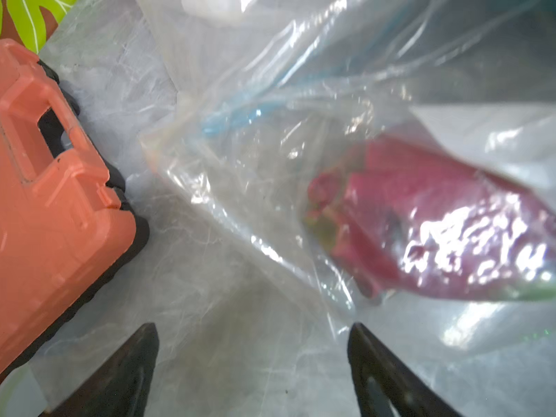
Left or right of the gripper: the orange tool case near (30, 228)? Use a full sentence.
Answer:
The orange tool case near (30, 228) lies to the gripper's left.
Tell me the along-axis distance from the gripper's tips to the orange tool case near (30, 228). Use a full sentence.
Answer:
To be level with the orange tool case near (30, 228), the gripper must still advance 3.8 inches.
